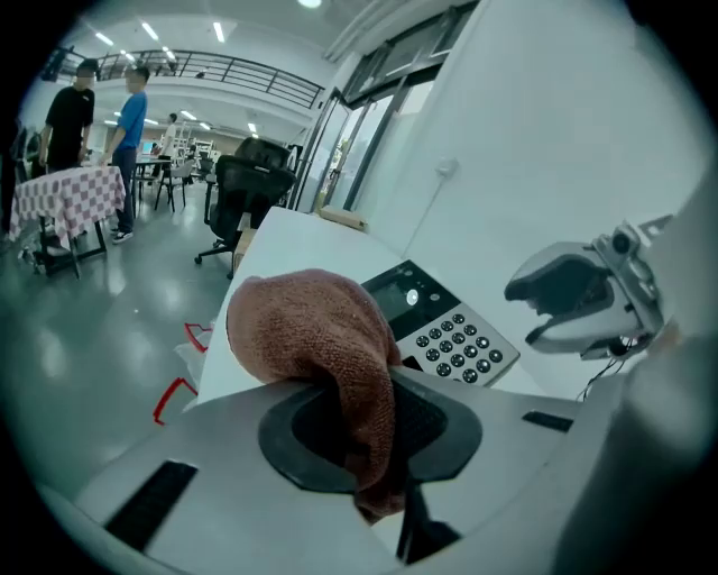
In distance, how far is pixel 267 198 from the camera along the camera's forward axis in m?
1.03

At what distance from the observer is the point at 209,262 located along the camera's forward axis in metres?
1.29

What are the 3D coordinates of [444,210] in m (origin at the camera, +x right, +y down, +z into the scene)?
(0.336, -0.309, 0.611)

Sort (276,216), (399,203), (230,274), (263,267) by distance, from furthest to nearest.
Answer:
1. (230,274)
2. (399,203)
3. (276,216)
4. (263,267)

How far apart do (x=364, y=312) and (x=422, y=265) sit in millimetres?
653

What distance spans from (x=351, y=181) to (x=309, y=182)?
1.54 metres

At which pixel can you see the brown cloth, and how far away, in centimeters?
(314, 331), 8.0 centimeters

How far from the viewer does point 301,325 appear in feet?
0.27

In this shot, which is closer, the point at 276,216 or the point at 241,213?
the point at 276,216

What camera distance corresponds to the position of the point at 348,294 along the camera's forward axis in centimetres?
9.6

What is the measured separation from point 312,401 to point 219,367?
0.436ft

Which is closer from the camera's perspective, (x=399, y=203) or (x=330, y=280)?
(x=330, y=280)

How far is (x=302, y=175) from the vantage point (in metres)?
2.67

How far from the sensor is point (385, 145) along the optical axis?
1317 millimetres

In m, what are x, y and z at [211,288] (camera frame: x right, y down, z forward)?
(-1.192, 0.006, 1.093)

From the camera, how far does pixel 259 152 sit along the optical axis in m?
0.76

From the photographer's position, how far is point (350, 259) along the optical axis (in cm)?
50.2

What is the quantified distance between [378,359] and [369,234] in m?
0.99

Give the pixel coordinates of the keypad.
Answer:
(456, 336)
